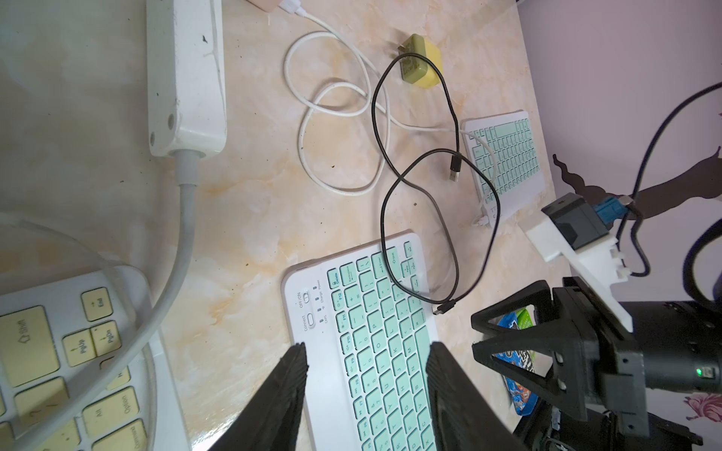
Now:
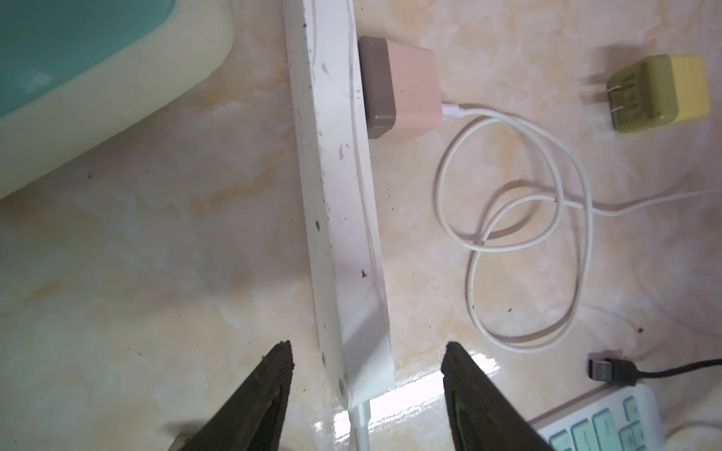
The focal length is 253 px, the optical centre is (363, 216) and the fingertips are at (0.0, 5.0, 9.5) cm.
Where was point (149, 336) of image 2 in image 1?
out of view
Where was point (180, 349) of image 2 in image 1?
out of view
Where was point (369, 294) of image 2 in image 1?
[208, 57]
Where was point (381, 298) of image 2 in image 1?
[217, 67]
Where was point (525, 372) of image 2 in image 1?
[342, 213]
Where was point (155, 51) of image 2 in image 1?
out of view
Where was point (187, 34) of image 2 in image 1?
out of view
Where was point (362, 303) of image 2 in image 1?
[200, 58]
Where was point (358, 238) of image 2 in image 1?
[201, 11]
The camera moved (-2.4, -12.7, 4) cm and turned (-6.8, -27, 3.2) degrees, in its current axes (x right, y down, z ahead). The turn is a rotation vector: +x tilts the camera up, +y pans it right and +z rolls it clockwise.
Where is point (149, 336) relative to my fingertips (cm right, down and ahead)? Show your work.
Match in image 1: out of view, so can't triangulate
Depth: about 13.2 cm
Right of the camera: about -11.3 cm
Down from the camera: about 5.9 cm
From the fingertips = (right, down, depth) - fingertips = (-11.3, 5.9, 13.2) - (0.0, 5.0, 9.5) = (-11.3, 0.9, 3.7) cm
Between the fingers? no
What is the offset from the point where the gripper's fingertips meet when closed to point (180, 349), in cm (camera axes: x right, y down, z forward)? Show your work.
Match in image 1: out of view, so can't triangulate
Depth: about 13.4 cm
Right of the camera: about -9.8 cm
Down from the camera: about 6.6 cm
From the fingertips = (right, down, depth) - fingertips = (-9.8, 6.6, 13.4) - (0.0, 5.0, 9.5) = (-9.8, 1.6, 3.9) cm
Between the fingers? no
